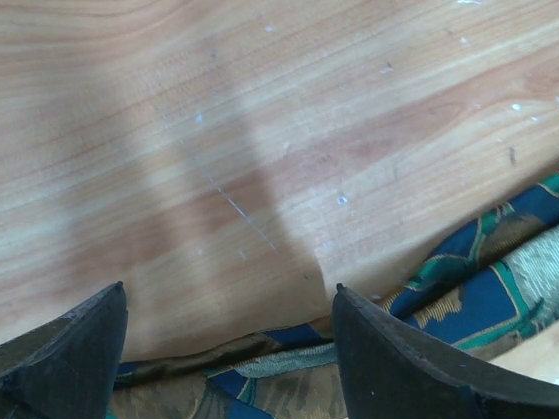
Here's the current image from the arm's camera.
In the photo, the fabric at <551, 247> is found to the right of the gripper.
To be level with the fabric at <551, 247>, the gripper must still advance 1.5cm.
